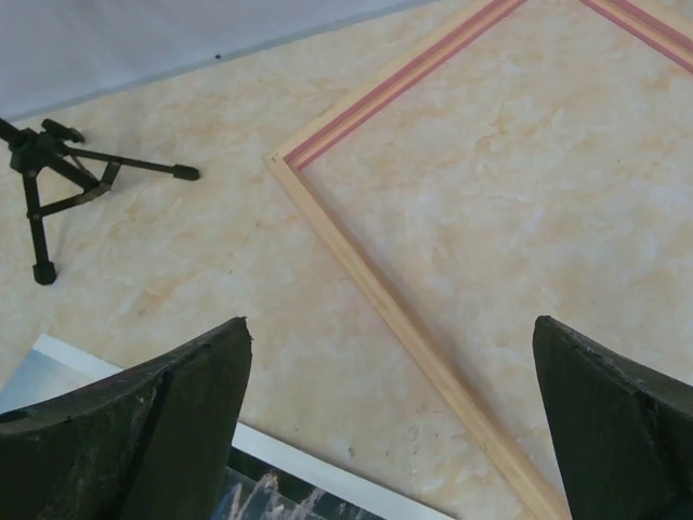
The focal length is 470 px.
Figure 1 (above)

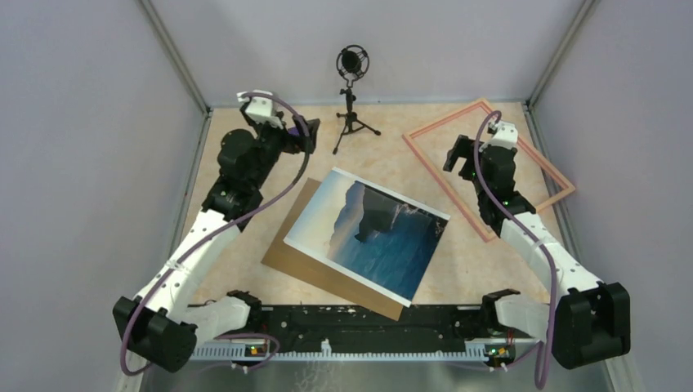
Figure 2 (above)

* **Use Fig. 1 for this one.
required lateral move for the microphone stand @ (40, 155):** Left
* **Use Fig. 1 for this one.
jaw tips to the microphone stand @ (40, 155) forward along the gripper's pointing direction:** 235 mm
